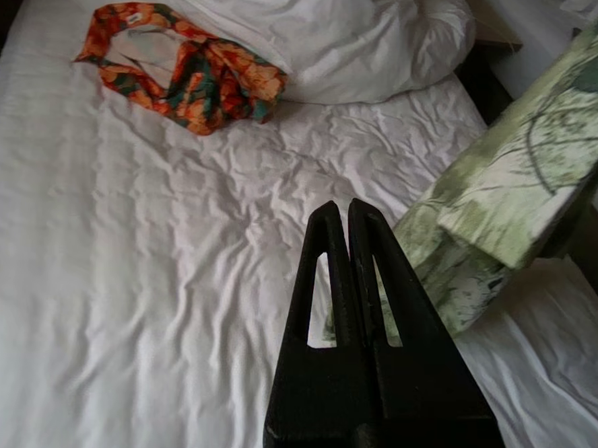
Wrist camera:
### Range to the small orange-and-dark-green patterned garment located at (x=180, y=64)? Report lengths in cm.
86.9

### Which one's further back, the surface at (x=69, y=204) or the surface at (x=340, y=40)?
surface at (x=340, y=40)

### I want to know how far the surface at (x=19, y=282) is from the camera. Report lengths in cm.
63.5

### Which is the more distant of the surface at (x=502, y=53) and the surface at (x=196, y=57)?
surface at (x=502, y=53)

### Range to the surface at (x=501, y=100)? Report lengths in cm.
189.1

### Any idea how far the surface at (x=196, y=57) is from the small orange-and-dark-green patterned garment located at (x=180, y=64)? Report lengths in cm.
3.8

